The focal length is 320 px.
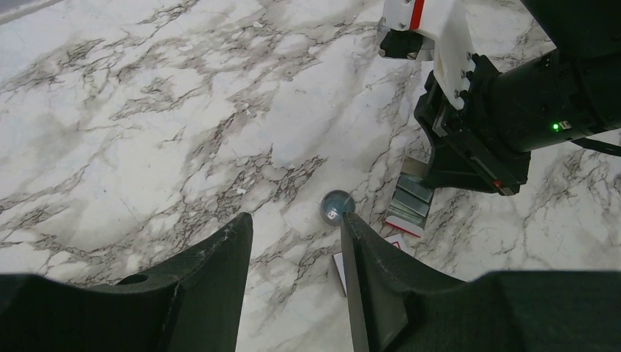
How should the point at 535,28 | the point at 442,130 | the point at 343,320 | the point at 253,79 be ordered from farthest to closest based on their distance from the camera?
1. the point at 535,28
2. the point at 253,79
3. the point at 343,320
4. the point at 442,130

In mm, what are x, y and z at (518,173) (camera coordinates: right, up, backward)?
(147, 4, -225)

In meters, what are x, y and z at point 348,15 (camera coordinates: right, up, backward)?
(0.044, 0.204, -0.393)

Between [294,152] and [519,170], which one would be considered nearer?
[519,170]

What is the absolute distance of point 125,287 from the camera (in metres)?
0.06

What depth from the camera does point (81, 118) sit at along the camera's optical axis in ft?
1.03

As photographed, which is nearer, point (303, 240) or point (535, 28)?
point (303, 240)

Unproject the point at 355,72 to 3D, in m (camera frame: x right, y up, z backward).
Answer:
(0.049, 0.123, -0.366)

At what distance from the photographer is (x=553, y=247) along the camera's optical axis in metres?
0.32

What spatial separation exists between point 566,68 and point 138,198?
336 mm

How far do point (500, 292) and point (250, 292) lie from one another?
0.27 m

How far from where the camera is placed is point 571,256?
32.4 cm

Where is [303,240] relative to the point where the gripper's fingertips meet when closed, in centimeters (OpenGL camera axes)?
(-0.2, -3.8, -15.0)

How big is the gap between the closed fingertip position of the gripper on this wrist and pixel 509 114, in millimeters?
154

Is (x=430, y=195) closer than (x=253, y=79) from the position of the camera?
Yes

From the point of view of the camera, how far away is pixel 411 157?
339mm

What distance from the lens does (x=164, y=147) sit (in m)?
0.31

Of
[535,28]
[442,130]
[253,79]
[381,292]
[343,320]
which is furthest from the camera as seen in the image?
[535,28]

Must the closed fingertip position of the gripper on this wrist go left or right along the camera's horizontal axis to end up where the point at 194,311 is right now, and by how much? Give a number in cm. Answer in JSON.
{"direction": "left", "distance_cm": 2.0}

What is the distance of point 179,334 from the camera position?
2.49 inches

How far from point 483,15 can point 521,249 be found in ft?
1.01

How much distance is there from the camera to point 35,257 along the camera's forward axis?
26.9cm

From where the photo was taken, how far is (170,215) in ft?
0.96

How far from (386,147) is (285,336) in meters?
0.21

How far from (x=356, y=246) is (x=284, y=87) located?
0.28m

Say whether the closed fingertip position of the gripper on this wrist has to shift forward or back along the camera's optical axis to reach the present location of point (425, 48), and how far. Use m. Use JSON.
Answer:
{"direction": "forward", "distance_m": 0.048}

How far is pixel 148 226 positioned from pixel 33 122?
159 mm
